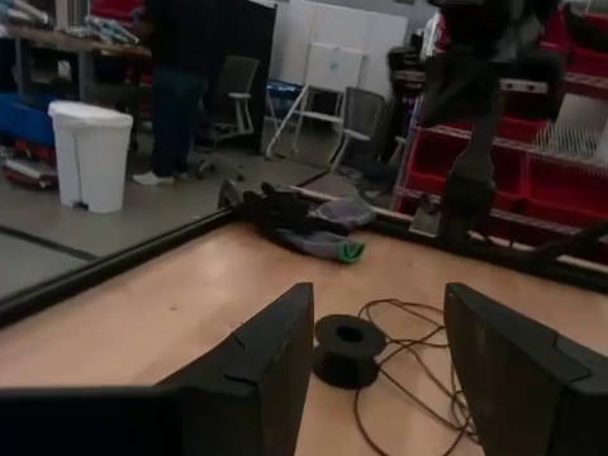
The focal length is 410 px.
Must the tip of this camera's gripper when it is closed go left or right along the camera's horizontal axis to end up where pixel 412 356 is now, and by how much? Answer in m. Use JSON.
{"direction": "right", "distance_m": 0.090}

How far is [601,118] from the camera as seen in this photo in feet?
6.471

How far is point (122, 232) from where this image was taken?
7.954 feet

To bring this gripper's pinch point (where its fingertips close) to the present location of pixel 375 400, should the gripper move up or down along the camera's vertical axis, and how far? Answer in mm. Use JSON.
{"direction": "down", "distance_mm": 127}

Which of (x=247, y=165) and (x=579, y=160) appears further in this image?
(x=247, y=165)

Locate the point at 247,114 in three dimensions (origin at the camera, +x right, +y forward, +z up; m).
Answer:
(-0.494, 3.757, 1.015)

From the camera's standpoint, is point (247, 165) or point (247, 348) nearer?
point (247, 348)

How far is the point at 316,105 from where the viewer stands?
474.1 cm

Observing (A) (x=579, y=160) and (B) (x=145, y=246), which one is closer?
(B) (x=145, y=246)

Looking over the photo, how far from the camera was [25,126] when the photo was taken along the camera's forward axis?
2.778 metres

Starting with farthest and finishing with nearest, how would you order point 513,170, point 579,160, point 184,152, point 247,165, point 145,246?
point 247,165 → point 184,152 → point 513,170 → point 579,160 → point 145,246

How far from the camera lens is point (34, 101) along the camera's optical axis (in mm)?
2845

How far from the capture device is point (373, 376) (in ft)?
1.205

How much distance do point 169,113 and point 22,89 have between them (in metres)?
1.042

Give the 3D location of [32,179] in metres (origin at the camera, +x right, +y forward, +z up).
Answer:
(-1.733, 2.817, 0.313)

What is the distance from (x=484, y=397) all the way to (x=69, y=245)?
242.5cm

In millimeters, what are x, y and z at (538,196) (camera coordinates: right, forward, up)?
(1113, 1837, 148)

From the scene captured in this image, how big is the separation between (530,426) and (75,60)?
12.813ft

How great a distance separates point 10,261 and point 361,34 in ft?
12.223

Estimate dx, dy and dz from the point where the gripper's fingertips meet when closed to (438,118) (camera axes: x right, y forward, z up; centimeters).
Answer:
(10.7, 27.3, 12.5)

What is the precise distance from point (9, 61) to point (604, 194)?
12.821 ft

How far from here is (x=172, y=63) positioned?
315.0 cm

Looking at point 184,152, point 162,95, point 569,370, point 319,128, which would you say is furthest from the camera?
point 319,128

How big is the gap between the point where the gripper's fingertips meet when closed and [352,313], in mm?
376

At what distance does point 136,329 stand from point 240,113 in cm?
350.1

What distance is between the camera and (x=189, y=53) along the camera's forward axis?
10.470 ft

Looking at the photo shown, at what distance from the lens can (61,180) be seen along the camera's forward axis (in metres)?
2.623
